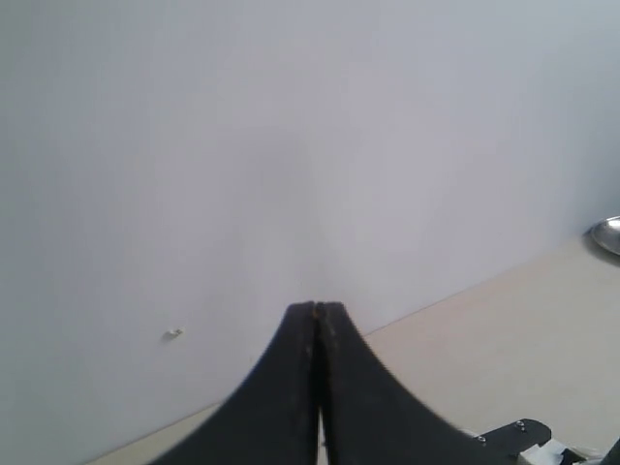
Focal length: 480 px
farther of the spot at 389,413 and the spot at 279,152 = spot at 279,152
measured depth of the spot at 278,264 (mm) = 618
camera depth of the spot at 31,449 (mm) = 535
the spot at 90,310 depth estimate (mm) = 523
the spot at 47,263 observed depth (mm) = 487
